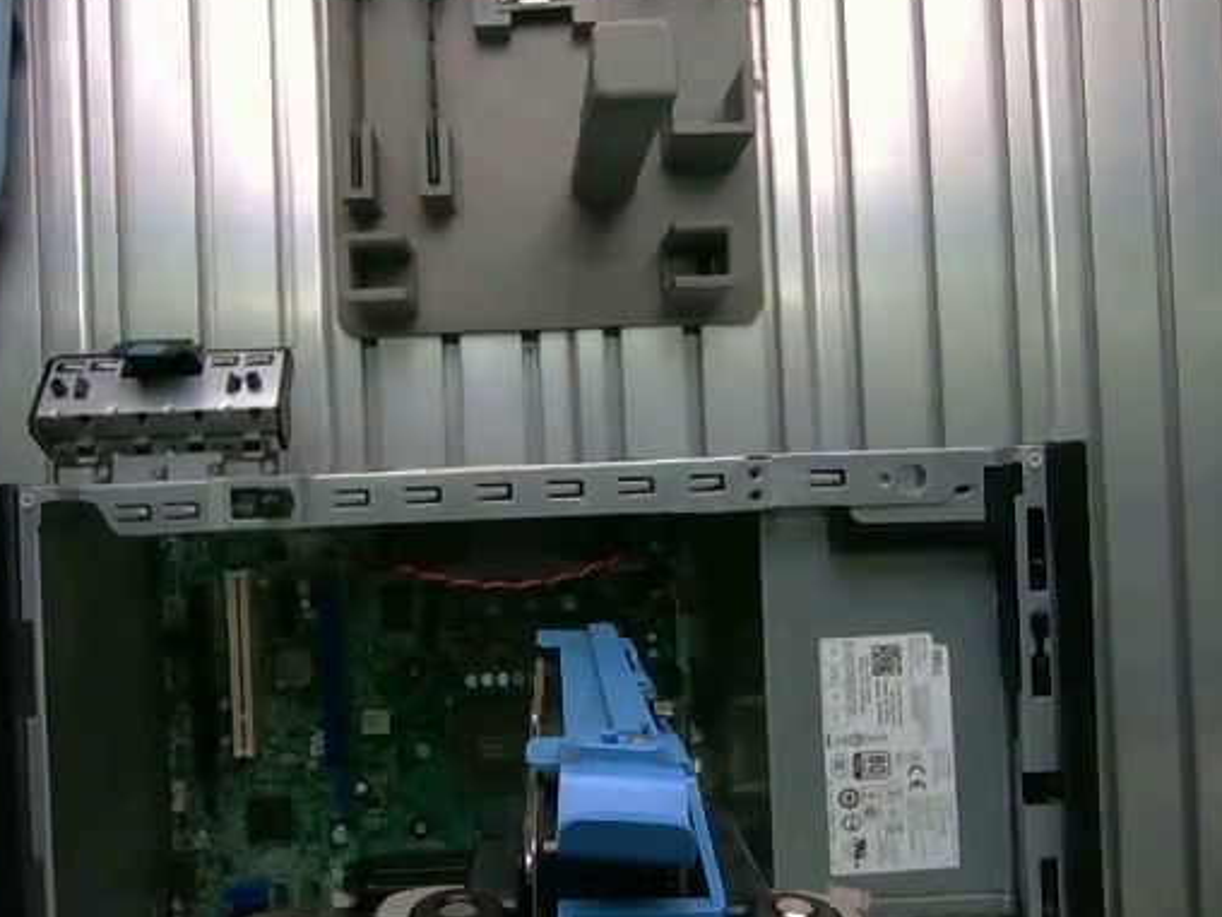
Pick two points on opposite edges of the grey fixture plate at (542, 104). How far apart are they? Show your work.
Real size ≈ 20.4 cm
Opposite edges: (329, 114), (755, 105)
Size in the image = √((755 - 329)² + (114 - 105)²) = 426 px
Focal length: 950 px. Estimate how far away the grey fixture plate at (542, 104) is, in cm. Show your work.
Distance = focal length × real size / size in the image = 950 × 20.4 / 426 = 45.5 cm
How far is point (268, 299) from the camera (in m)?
0.472
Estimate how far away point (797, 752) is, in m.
0.311
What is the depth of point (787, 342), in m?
0.472
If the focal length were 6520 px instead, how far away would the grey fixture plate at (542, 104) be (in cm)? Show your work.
Distance = focal length × real size / size in the image = 6520 × 20.4 / 426 = 312.2 cm
